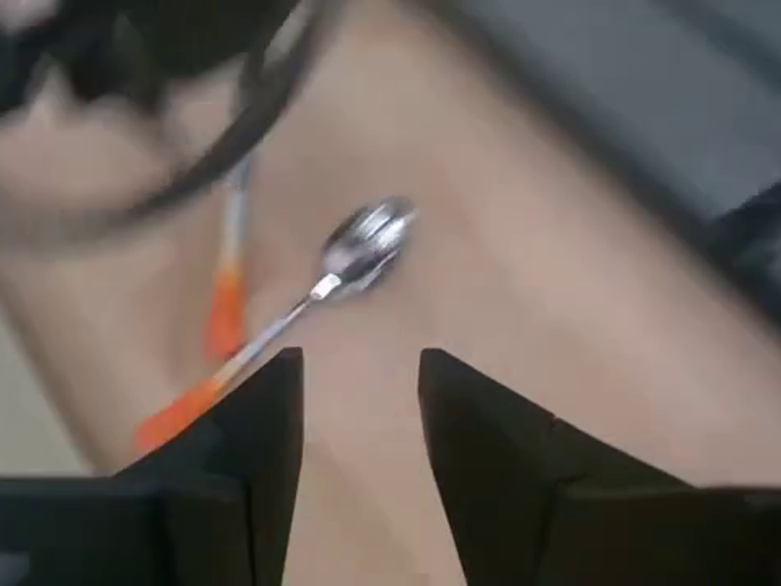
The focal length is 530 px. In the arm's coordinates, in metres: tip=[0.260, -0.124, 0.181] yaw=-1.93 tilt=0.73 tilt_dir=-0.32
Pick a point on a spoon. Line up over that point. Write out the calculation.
Spoon: pixel (365, 244)
Going straight down, the gripper lands at: (345, 450)
Offset right in the picture ~ 0.013 m
Offset up in the picture ~ 0.114 m
Picture right, in the arm's axes = (cos(yaw), sin(yaw)) = (cos(-1.93), sin(-1.93)) = (-0.352, -0.936)
Picture up, in the arm's axes = (-sin(yaw), cos(yaw)) = (0.936, -0.352)
Move = offset right * picture right + offset up * picture up = 0.013 * (-0.352, -0.936) + 0.114 * (0.936, -0.352) = (0.102, -0.052) m
Goal = tip + move = (0.260, -0.124) + (0.102, -0.052) = (0.362, -0.176) m
Length of the move = sqrt(0.102**2 + (-0.052)**2) = 0.114 m
Lined up already (within 0.02 m)? 0.114 >= 0.02, so no
